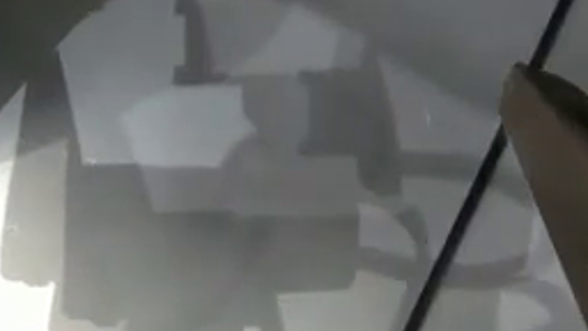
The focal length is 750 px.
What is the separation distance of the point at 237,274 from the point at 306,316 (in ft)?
0.069

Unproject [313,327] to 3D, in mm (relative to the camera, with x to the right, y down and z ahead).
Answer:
(4, 43, 207)

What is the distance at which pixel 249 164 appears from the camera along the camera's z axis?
0.692ft

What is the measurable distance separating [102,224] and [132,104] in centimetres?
3.4

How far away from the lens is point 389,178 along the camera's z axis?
0.721ft

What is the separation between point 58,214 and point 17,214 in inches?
0.43

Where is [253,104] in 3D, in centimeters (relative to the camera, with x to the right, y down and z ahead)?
(-1.2, -1.7, 21.4)

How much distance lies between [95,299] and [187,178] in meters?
0.041

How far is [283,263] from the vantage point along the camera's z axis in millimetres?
208

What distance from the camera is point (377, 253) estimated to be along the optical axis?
0.215 metres

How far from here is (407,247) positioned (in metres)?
0.218

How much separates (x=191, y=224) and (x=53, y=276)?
0.039 m

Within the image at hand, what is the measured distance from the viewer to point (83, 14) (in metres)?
0.206

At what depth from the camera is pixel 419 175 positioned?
222 mm

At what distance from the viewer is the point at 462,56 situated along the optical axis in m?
0.230

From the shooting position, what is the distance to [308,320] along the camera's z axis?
0.207 meters

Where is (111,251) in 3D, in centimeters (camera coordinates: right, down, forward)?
(-4.9, 2.3, 19.8)

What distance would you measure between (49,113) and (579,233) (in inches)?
5.51
